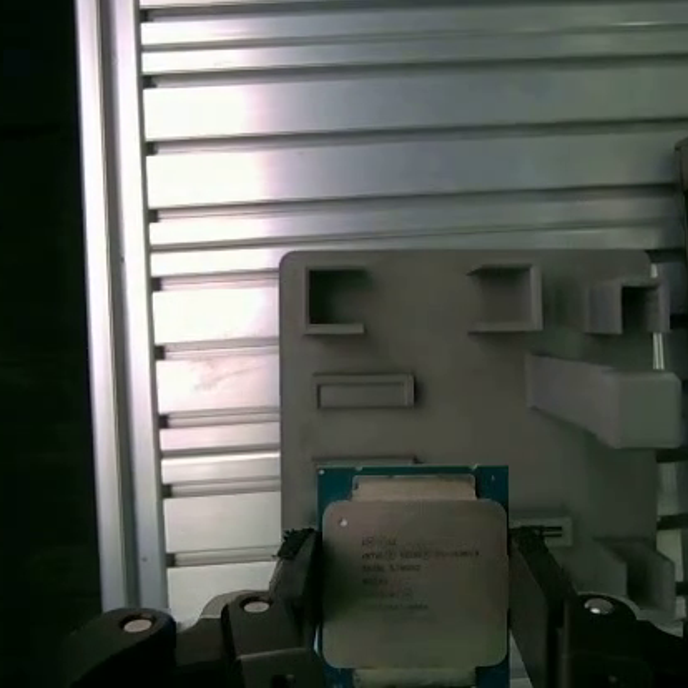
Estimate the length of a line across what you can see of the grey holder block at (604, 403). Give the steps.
Real size ≈ 3.0 cm
Edge pixels: (600, 441), (609, 368)
Size in pixels = sqrt((609 - 600)^2 + (441 - 368)^2) = 74 px
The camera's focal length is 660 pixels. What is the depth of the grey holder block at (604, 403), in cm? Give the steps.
Distance = focal length * real size / size in pixels = 660 * 3.0 / 74 = 26.8 cm
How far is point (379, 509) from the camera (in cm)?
15.0
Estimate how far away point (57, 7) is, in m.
1.186
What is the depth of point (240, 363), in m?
0.383
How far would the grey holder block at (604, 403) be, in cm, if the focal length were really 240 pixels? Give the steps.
Distance = focal length * real size / size in pixels = 240 * 3.0 / 74 = 9.7 cm
